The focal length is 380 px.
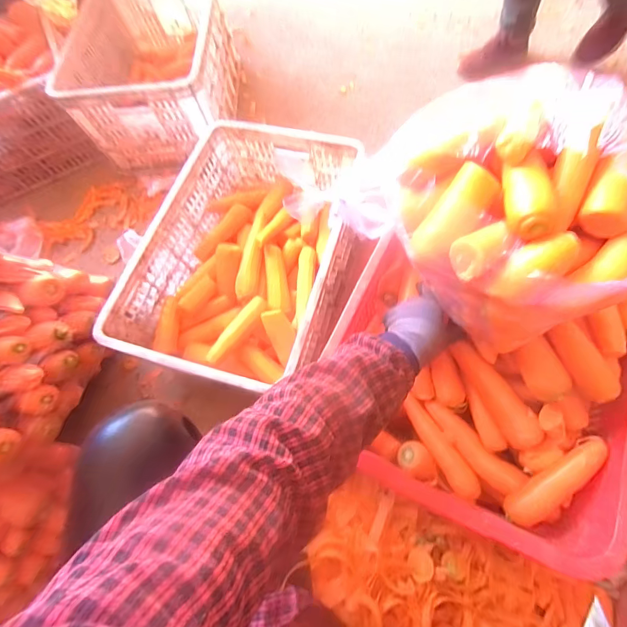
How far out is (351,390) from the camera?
411 millimetres

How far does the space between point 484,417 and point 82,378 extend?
26.14 inches

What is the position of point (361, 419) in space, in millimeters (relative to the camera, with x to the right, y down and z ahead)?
(51, 104, 392)

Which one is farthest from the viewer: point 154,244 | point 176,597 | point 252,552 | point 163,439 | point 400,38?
point 400,38

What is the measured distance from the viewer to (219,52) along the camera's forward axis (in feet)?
3.478

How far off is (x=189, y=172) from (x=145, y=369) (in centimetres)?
45.3

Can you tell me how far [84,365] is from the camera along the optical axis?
0.682 m

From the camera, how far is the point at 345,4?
1358 millimetres

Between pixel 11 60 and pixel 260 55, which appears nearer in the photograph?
pixel 11 60

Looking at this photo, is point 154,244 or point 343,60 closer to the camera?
point 154,244

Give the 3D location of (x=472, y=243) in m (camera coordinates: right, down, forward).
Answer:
(0.138, -0.062, 0.308)

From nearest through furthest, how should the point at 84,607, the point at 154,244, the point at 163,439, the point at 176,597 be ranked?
the point at 84,607
the point at 176,597
the point at 163,439
the point at 154,244

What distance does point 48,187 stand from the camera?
3.909ft

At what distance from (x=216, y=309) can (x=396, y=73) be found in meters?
0.994

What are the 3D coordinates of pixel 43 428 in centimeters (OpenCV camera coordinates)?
(-40.4, 16.6, 63.1)

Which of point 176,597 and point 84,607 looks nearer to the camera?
point 84,607

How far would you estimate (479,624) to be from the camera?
62.1 cm

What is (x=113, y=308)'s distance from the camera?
680 mm

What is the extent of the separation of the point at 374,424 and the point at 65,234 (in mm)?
1039

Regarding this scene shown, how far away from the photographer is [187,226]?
81.1cm

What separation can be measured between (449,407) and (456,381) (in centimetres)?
4.2

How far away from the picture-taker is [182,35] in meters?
1.198

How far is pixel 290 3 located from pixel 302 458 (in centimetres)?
170.1
